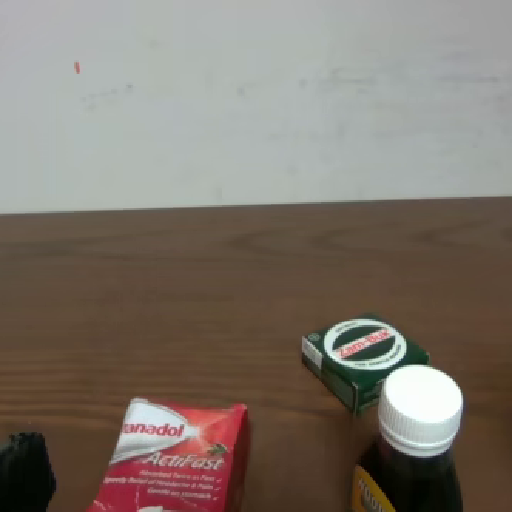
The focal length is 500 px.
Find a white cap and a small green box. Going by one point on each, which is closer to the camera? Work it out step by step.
White cap: pixel (420, 407), depth ≈ 18.1 cm
Small green box: pixel (361, 360), depth ≈ 33.4 cm
Compare the depths: 18.1 < 33.4
Closer to the camera: white cap
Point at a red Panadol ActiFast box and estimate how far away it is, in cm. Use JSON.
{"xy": [170, 478], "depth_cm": 24.5}
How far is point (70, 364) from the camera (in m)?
0.382
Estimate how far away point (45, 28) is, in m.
0.538
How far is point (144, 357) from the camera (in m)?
0.387
